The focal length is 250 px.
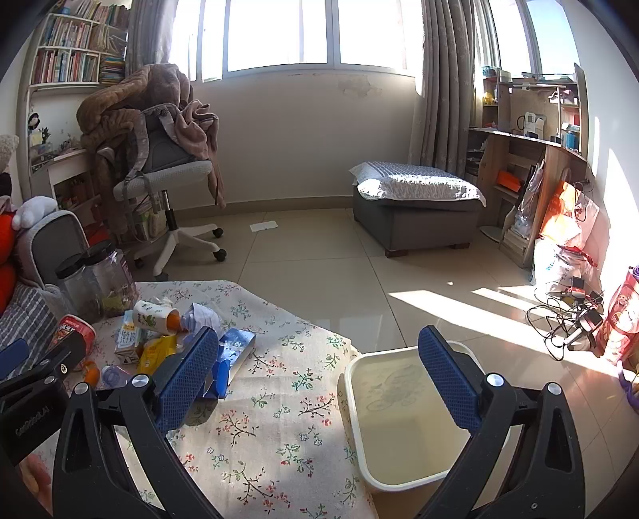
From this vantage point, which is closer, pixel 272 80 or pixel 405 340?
pixel 405 340

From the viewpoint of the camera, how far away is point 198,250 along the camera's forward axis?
1268mm

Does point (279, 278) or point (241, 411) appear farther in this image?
point (279, 278)

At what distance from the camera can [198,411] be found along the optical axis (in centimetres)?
26.2

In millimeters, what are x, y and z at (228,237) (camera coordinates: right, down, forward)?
(-551, -144, 1416)

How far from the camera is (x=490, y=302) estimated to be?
825 mm

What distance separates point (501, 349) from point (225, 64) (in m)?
2.206

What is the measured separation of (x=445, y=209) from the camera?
3.473ft

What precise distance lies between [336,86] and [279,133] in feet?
1.735

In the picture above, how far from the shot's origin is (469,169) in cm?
144.1

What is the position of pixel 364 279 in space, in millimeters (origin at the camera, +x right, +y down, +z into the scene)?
(186, 77, 1012)

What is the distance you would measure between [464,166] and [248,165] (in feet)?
5.143

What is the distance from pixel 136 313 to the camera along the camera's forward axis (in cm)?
34.2

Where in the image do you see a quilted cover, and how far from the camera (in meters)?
(421,184), 0.998 meters

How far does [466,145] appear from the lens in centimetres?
136.6

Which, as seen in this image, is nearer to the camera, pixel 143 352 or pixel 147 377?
pixel 147 377

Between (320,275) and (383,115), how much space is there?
128.4 cm

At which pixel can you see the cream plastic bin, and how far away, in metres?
(399, 423), 0.419 metres

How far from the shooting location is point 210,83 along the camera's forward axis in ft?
4.288
